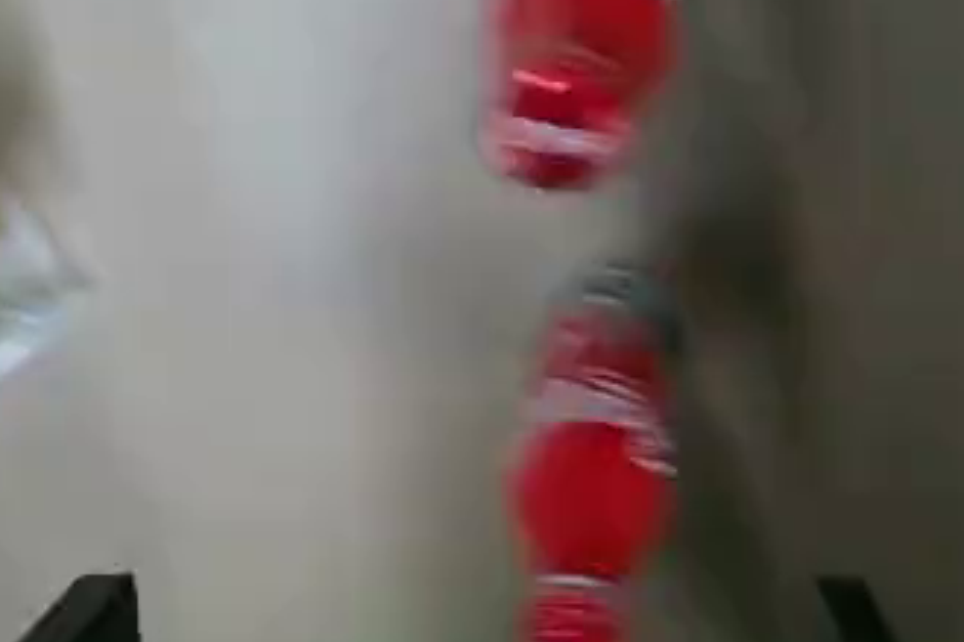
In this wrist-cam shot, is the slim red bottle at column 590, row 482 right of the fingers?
yes

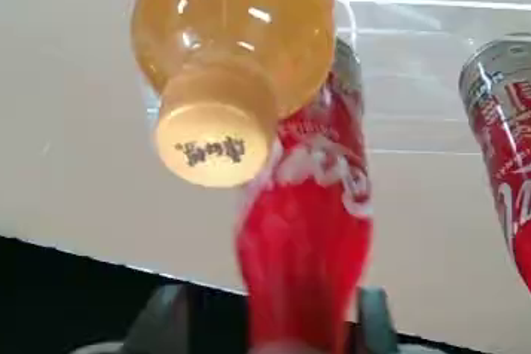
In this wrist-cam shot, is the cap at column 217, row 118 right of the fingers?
no

